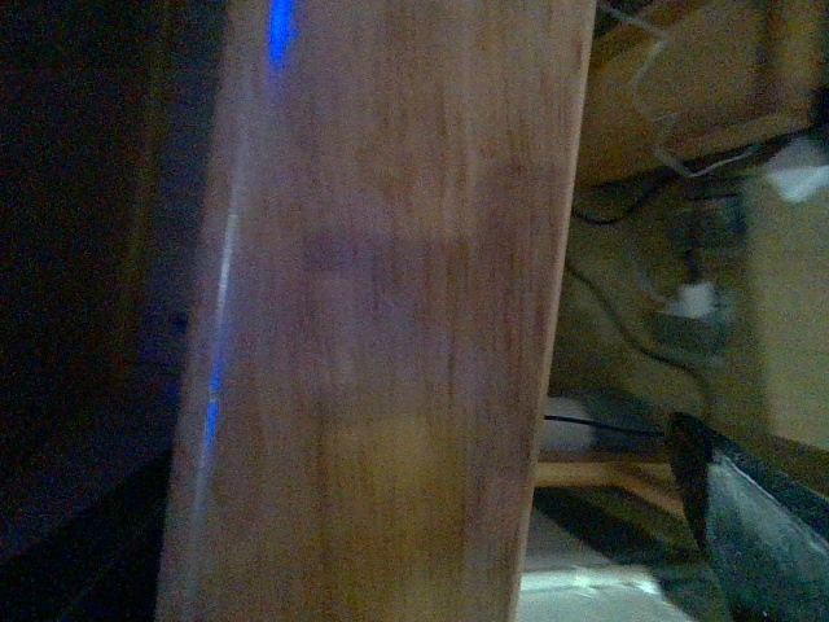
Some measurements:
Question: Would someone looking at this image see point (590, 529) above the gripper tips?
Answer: No.

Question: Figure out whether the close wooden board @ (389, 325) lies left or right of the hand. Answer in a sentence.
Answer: The lateral correction needed for the close wooden board @ (389, 325) is to the left.

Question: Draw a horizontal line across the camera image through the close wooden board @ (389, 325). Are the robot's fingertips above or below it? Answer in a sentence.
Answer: The robot's fingertips appear below the close wooden board @ (389, 325) in the camera image.

